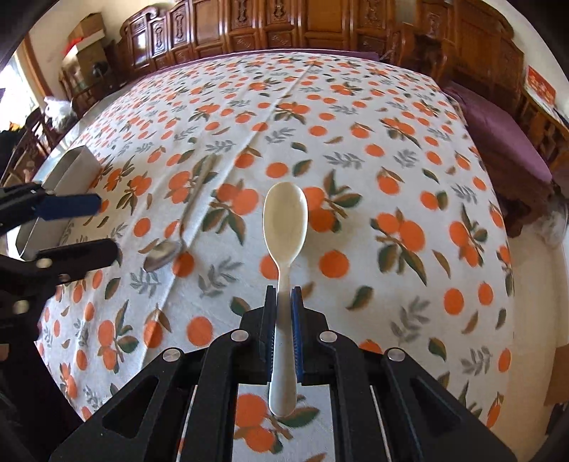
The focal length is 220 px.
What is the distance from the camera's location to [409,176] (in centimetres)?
18.4

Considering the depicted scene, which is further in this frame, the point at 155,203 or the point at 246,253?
the point at 155,203

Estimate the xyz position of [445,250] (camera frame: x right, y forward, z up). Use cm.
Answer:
(13.4, 14.5, -0.8)

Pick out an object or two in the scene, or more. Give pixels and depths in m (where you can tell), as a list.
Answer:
- cream spoon (285,219): 0.157 m
- metal spoon (162,254): 0.157 m
- purple bench (498,135)
- metal tray (71,170)

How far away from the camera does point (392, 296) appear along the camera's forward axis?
134mm

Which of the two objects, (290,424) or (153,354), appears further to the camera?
(153,354)

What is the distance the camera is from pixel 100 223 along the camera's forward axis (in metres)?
0.197

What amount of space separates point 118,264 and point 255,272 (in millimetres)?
140

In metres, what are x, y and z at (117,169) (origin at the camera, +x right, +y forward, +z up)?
(-0.247, 0.246, 0.105)

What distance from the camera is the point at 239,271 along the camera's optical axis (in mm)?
154

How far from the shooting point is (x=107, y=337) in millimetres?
133

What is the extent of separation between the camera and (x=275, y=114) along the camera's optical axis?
9.95 inches

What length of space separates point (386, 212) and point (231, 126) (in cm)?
21.1

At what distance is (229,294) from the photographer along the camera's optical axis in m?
0.146

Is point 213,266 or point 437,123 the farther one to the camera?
point 437,123

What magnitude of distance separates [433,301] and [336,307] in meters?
0.075

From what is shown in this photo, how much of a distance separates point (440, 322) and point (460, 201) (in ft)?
0.417

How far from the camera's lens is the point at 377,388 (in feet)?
0.203
